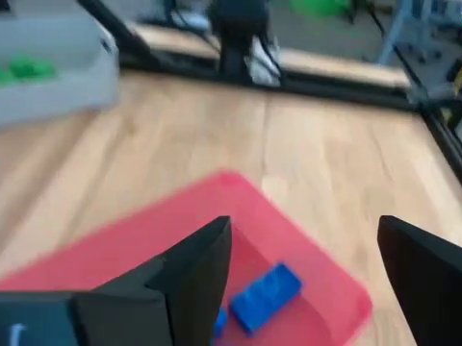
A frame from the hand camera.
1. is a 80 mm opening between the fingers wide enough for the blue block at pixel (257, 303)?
Yep
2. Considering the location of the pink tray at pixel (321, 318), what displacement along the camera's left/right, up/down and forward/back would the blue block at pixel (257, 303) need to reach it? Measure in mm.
58 to the right, 22 down, 19 forward
